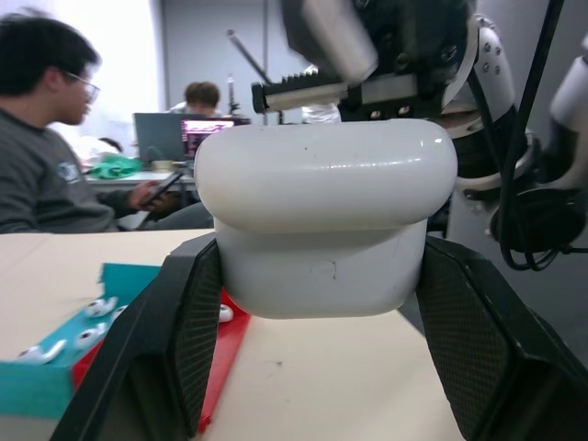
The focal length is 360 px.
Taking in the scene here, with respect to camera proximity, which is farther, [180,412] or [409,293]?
[409,293]

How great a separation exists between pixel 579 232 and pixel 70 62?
101.7 centimetres

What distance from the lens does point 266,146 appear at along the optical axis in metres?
0.08

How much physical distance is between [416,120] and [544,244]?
29.2cm

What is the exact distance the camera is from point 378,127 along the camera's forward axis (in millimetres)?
79

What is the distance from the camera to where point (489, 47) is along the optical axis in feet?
0.72

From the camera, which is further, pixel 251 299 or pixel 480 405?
pixel 251 299

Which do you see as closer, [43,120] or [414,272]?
[414,272]

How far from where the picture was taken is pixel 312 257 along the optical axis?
85 mm

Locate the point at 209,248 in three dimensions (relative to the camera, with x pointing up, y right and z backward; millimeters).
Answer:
(-7, -20, -87)

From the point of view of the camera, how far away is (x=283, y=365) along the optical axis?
285 millimetres

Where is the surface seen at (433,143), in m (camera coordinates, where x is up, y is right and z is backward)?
(0.016, 0.030, -0.076)

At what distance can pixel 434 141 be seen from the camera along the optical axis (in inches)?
3.02

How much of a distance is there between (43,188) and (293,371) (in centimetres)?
84.6

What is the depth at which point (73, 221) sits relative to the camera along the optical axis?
2.956 ft

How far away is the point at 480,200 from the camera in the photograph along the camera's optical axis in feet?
1.04

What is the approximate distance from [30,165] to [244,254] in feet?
3.13

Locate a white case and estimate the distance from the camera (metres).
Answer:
[327, 220], 0.076 metres
